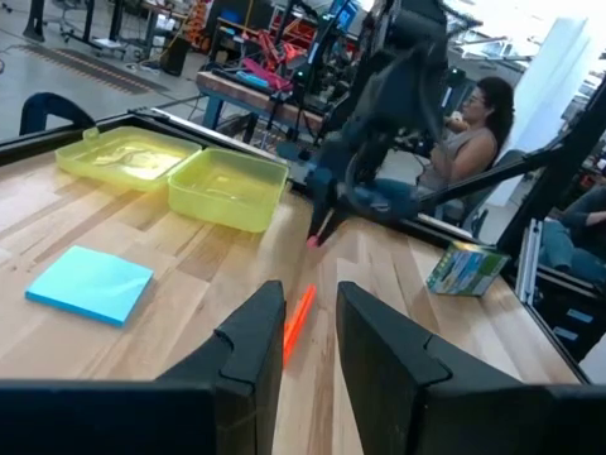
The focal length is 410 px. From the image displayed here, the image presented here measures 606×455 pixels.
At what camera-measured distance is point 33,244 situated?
0.346 metres

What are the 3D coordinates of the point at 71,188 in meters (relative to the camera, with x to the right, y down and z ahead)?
(-0.266, -0.044, 0.454)

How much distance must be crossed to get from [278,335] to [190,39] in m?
5.946

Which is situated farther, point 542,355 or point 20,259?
point 542,355

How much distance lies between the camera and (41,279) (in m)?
0.305

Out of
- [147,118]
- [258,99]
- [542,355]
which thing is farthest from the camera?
[258,99]

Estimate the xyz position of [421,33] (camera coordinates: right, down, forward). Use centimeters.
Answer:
(12.3, -20.2, 43.3)

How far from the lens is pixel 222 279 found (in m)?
0.412

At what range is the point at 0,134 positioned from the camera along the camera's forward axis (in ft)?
7.889

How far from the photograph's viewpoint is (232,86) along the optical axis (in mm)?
1689

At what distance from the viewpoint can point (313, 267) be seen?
0.514 metres

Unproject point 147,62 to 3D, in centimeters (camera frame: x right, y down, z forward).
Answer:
(-204.1, -215.7, 523.0)

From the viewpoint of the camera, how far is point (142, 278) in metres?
0.353

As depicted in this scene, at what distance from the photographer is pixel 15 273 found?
1.009 feet

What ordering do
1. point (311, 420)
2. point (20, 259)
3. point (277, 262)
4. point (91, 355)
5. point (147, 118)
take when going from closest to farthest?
point (91, 355) → point (311, 420) → point (20, 259) → point (277, 262) → point (147, 118)

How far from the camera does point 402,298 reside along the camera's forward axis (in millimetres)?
526

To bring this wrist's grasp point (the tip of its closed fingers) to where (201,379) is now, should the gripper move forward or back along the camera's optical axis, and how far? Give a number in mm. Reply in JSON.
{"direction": "back", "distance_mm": 53}

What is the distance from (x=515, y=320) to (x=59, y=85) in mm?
4165

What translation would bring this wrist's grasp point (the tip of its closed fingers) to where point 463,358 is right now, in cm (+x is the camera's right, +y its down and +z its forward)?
(2.2, 0.1, -4.2)

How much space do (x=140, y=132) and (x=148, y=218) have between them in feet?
0.906

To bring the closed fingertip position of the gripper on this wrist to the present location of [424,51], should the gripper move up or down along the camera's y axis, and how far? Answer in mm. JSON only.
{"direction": "up", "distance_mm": 203}

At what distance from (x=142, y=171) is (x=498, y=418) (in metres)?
0.583

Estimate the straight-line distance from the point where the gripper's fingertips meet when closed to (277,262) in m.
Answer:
0.380

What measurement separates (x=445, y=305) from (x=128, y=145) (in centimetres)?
52.2

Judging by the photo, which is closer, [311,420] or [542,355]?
[311,420]

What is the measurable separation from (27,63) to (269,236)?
450.0 centimetres

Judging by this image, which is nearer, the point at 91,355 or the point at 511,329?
the point at 91,355
